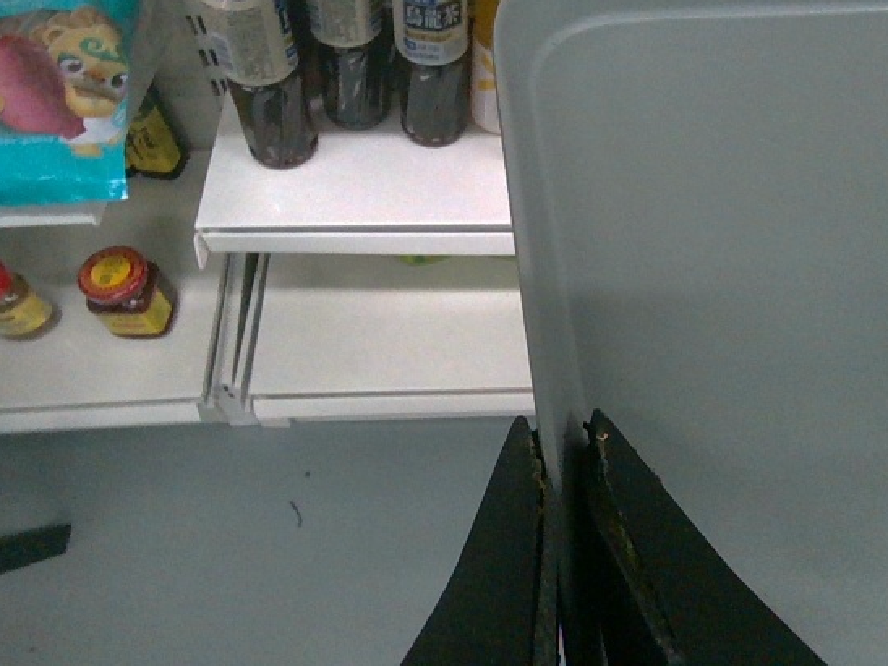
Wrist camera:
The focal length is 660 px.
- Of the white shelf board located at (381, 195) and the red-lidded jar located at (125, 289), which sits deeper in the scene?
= red-lidded jar
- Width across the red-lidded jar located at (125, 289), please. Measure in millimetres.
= 84
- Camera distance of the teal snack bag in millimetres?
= 568
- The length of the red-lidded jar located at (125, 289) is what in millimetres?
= 121
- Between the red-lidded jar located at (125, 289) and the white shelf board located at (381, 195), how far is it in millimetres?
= 333
